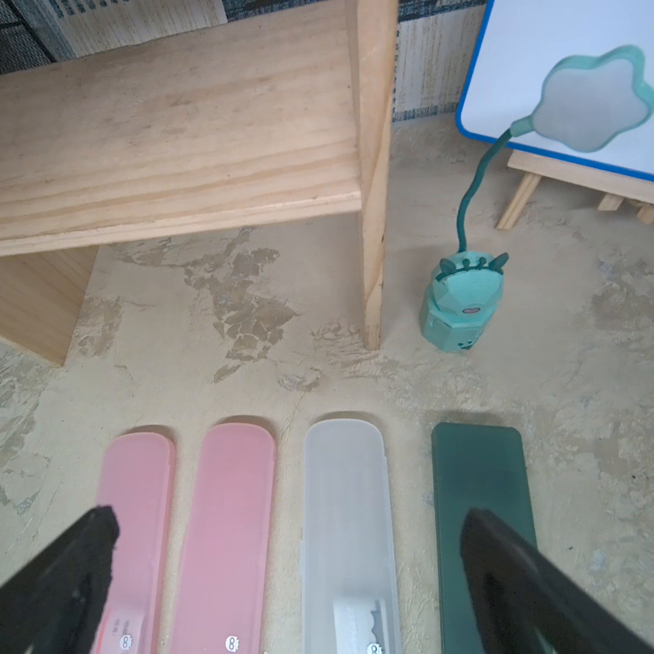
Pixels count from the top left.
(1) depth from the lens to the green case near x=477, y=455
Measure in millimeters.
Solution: 317mm
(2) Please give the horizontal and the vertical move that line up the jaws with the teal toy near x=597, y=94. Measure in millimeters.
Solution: Right: 148mm, up: 101mm
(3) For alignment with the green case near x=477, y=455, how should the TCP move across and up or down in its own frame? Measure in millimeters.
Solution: Right: 162mm, down: 148mm
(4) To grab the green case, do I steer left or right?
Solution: Right
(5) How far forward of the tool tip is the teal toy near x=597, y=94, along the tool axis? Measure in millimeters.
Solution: 143mm
